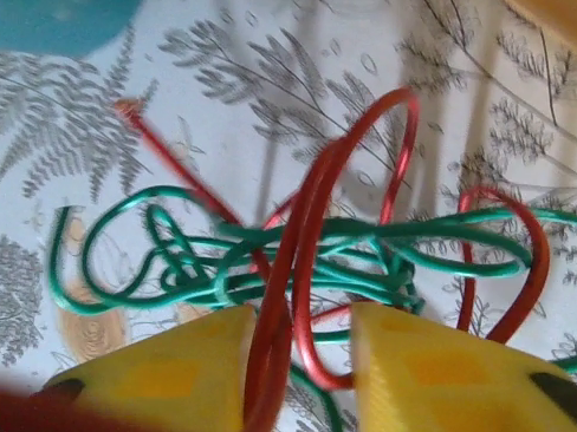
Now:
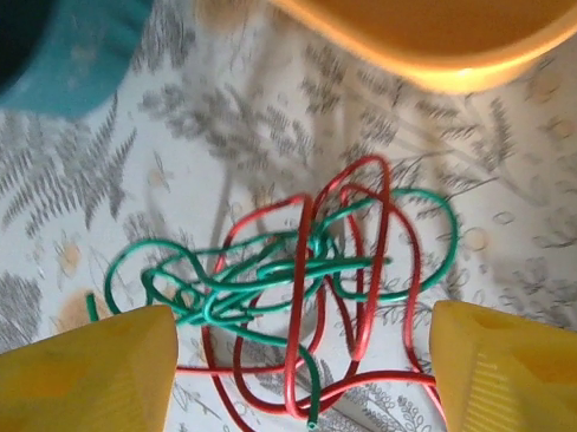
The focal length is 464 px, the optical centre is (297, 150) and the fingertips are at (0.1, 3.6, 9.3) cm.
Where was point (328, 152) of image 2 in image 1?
[431, 157]
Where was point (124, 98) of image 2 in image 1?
[141, 35]
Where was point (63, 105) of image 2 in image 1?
[55, 44]
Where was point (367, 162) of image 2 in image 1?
[494, 182]
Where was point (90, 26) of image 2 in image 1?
out of view
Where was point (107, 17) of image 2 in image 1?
out of view
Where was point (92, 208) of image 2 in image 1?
[100, 175]
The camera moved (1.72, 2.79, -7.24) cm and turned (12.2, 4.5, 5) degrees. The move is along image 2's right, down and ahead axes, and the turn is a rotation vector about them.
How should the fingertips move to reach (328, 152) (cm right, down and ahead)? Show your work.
Same point in image 1: (431, 157)
Lens distortion: small
With the camera's turn undone = (431, 157) rotated by (-12.2, -4.5, -5) degrees = (399, 246)
Disparity in y = 246 - 152 = 94 px
Pixels from centre = 246 - 150 = 96 px
Depth = (focal length * move down - pixels from centre * move ahead) / disparity = (464 * 2.79 - 96 * (-7.24)) / 94 = (1294.56 - (-695.04)) / 94 = 1989.6 / 94 = 21.2 cm
Right of the camera = (x - centre x) * depth / focal length = (328 - 297) * 21.2 / 464 = 1.4 cm
Down from the camera = (y - centre y) * depth / focal length = (152 - 150) * 21.2 / 464 = 0.1 cm
From the fingertips = (right, down, depth) - fingertips = (1.4, 0.1, 21.2) - (0.1, 3.6, 9.3) = (1.3, -3.5, 11.9) cm
Between the fingers? no
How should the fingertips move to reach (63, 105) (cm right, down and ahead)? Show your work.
Same point in image 1: (55, 44)
Lens distortion: small
With the camera's turn undone = (55, 44) rotated by (-12.2, -4.5, -5) degrees = (8, 165)
Disparity in y = 165 - 105 = 60 px
Pixels from centre = 165 - 150 = 15 px
Depth = (focal length * move down - pixels from centre * move ahead) / disparity = (464 * 2.79 - 15 * (-7.24)) / 60 = (1294.56 - (-108.6)) / 60 = 1403.16 / 60 = 23.4 cm
Right of the camera ~ -12.0 cm
Down from the camera ~ -2.3 cm
From the fingertips = (right, down, depth) - fingertips = (-12.0, -2.3, 23.4) - (0.1, 3.6, 9.3) = (-12.1, -5.9, 14.1) cm
Between the fingers? no
